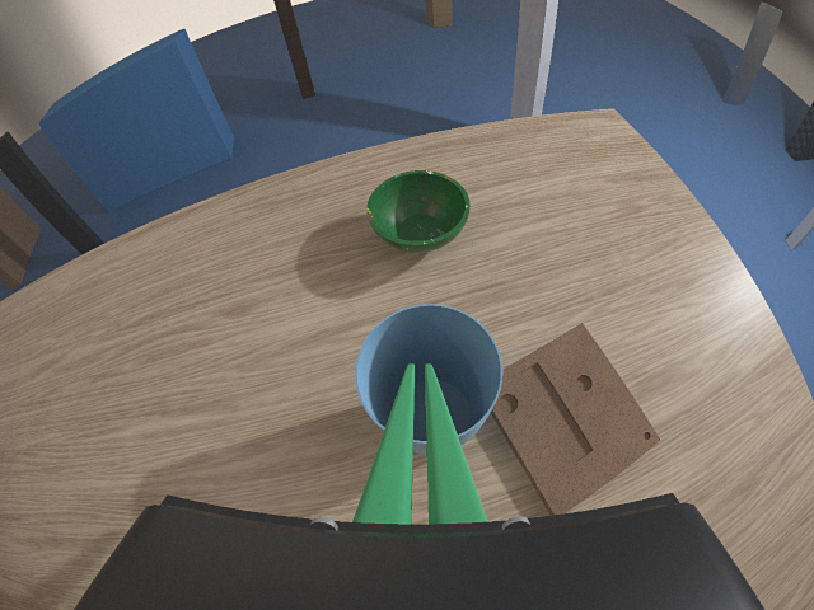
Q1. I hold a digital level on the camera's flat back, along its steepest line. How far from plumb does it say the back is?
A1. 61°

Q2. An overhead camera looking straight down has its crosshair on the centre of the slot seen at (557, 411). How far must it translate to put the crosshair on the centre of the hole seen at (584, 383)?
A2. 1.3in

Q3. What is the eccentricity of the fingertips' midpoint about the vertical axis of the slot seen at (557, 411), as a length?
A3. 3.7in

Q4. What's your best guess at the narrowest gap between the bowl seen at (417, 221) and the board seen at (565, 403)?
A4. 4.4in

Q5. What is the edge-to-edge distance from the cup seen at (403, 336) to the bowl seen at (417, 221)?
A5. 3.8in

